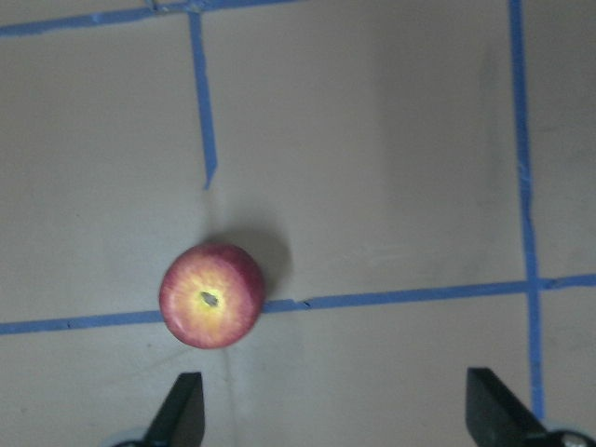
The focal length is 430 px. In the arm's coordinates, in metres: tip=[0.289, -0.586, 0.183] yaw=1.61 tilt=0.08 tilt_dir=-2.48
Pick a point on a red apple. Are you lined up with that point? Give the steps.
Red apple: at (211, 292)
Going straight down, the gripper lands at: (326, 284)
Error right in the image ≈ -0.078 m
Error up in the image ≈ 0.007 m
Image right, in the arm's axes = (cos(yaw), sin(yaw)) = (cos(1.61), sin(1.61)) = (-0.039, 0.999)
Image up, in the arm's axes = (-sin(yaw), cos(yaw)) = (-0.999, -0.039)
Move = error right × image right + error up × image up = -0.078 × (-0.039, 0.999) + 0.007 × (-0.999, -0.039) = (-0.004, -0.078) m
New position = tip + move = (0.289, -0.586) + (-0.004, -0.078) = (0.285, -0.664) m
Length of the move = √((-0.004)² + (-0.078)²) = 0.078 m
Lined up (within 0.02 m)? 0.078 ≥ 0.02, so no
